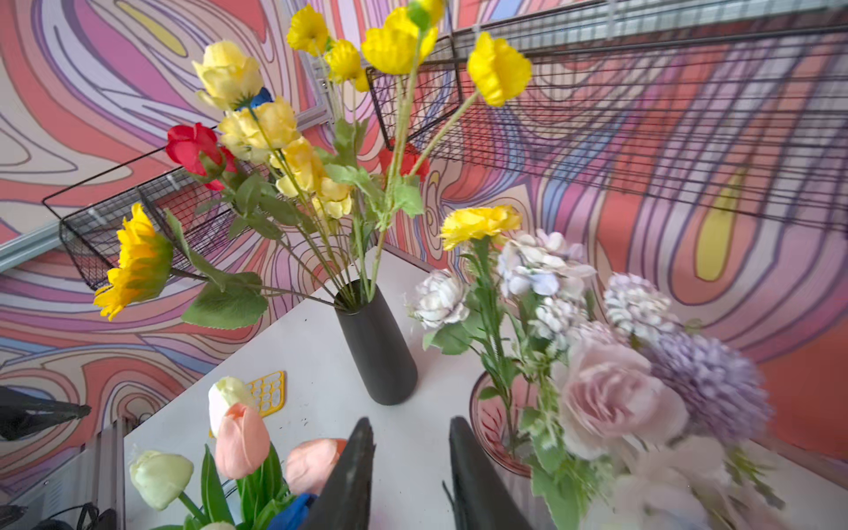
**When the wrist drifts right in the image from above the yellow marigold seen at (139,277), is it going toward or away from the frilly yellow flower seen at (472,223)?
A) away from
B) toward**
B)

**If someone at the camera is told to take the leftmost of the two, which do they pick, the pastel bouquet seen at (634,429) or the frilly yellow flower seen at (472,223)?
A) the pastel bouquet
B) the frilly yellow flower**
B)

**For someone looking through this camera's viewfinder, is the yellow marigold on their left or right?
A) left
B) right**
A)

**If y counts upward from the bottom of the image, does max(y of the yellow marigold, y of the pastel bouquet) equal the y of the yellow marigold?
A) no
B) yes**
B)

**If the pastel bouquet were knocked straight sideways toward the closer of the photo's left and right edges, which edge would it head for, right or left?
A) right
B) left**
A)

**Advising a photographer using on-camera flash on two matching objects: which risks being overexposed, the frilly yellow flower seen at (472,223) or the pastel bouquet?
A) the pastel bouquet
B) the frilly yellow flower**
A)

